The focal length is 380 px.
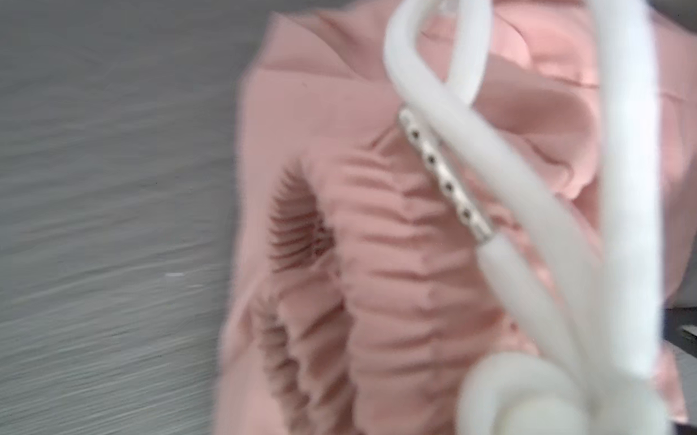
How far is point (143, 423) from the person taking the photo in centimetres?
23.1

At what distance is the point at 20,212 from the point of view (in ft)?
0.70

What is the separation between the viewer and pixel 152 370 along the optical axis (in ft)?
0.74

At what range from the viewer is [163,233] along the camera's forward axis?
0.22m

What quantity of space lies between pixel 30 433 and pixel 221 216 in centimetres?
15.9

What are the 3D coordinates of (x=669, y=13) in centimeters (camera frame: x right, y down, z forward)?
(18.4, -10.9, 20.2)

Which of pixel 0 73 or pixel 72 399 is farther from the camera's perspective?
pixel 72 399

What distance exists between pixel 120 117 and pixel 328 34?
4.45 inches

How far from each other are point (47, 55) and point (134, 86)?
4.1cm

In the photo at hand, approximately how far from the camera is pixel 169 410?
0.23 m

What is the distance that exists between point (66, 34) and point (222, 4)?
0.249 feet

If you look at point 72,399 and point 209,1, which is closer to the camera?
point 209,1

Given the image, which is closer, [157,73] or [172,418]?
[157,73]

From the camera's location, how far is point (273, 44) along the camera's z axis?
20.2 cm

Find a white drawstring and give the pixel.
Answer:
[624,136]

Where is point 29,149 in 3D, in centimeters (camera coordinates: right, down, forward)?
(-15.9, -3.2, 21.0)

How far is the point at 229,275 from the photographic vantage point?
0.720ft

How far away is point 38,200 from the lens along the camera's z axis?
21.4 centimetres
